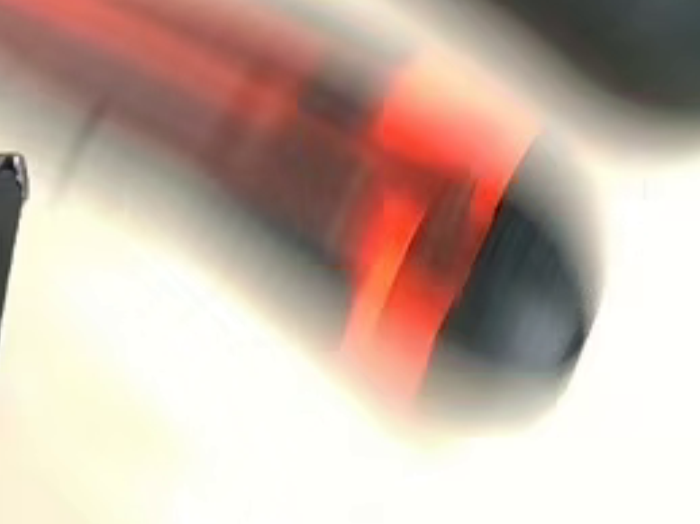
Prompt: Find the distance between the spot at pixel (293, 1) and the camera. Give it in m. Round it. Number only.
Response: 0.17

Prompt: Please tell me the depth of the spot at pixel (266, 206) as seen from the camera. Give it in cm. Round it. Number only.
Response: 15

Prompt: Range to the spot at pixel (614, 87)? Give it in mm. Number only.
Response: 173

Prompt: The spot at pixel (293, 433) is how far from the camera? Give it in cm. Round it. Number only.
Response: 15

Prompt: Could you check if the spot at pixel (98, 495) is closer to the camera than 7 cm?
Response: no

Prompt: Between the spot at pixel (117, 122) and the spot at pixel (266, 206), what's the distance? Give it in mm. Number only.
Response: 25

